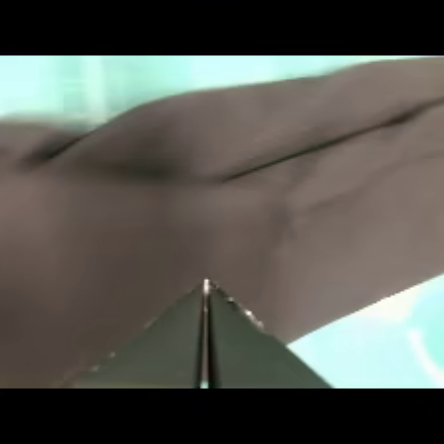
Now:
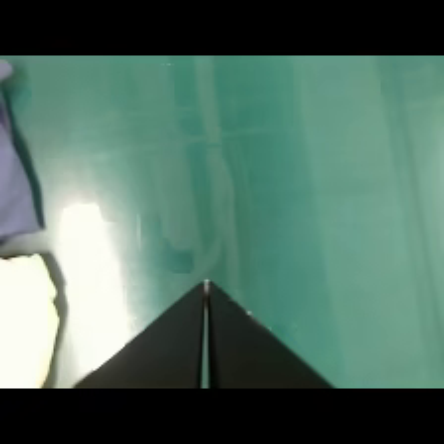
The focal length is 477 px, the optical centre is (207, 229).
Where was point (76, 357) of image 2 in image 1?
out of view
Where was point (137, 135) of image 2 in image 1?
out of view
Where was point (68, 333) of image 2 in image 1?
out of view
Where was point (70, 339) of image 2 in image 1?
out of view
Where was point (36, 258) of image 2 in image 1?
out of view
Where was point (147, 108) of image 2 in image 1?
out of view
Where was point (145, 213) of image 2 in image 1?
out of view
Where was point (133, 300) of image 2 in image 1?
out of view
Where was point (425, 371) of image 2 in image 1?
out of view
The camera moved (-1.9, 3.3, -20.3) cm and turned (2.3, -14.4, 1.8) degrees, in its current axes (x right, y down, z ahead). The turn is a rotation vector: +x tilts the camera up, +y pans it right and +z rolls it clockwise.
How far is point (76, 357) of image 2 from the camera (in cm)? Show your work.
Same point in image 1: out of view, so can't triangulate
Estimated depth ≈ 43.5 cm
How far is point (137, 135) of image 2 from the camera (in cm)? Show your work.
Same point in image 1: out of view, so can't triangulate
Estimated depth ≈ 44.1 cm
